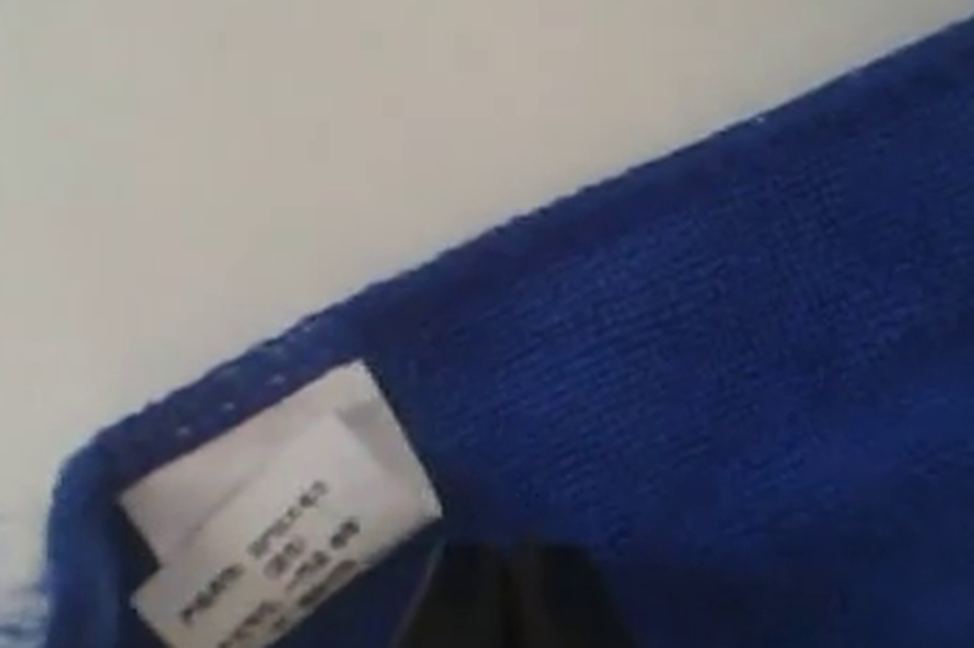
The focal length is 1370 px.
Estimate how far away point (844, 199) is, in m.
0.141
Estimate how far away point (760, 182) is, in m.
0.141
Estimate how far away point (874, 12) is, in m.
0.145
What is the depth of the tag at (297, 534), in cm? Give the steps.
Physical size ≈ 2.7 cm
Endpoints: (171, 646), (383, 460)
Apparent size = √((383 − 171)² + (646 − 460)²) = 282 px
Distance = focal length × physical size / apparent size = 1370 × 2.7 / 282 = 13.1 cm
